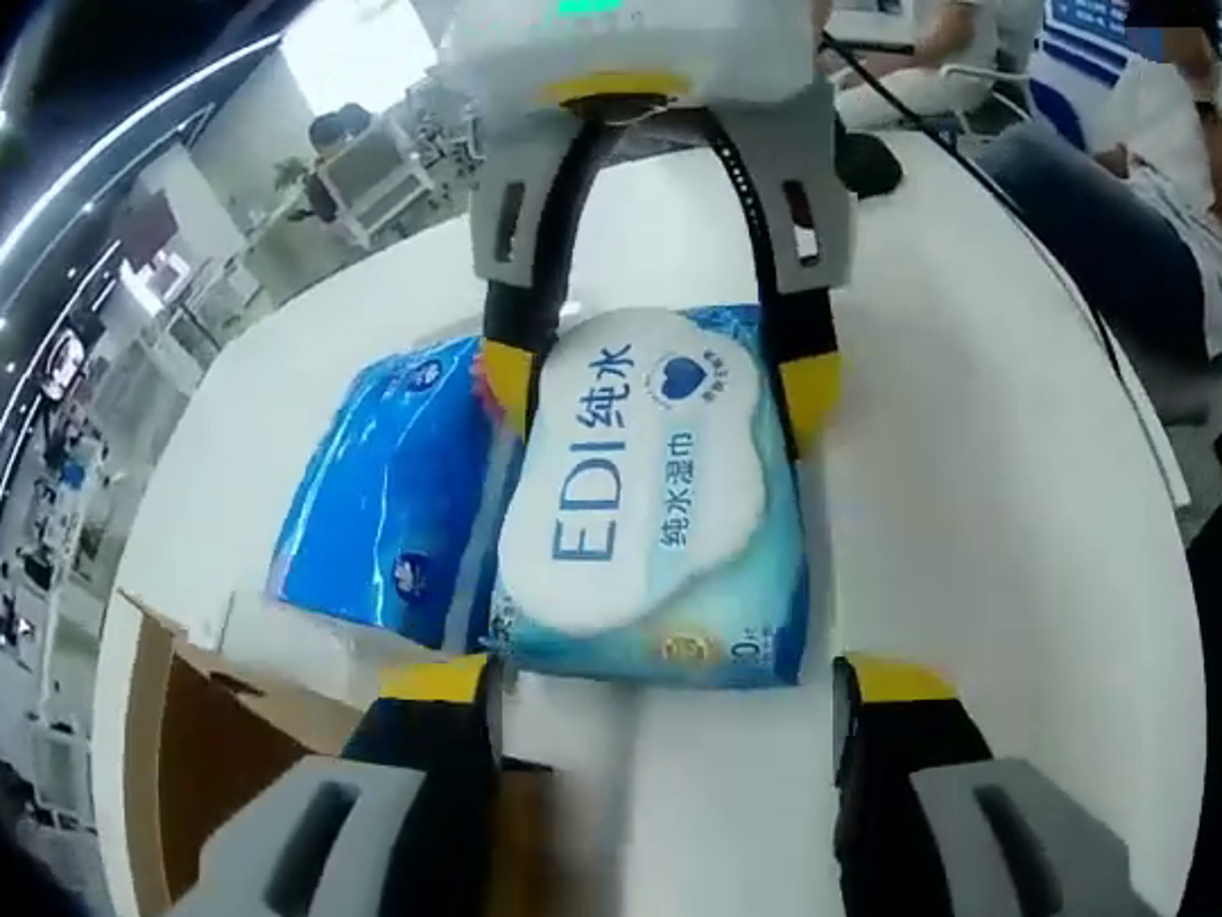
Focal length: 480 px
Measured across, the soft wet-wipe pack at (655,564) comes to 3 inches.
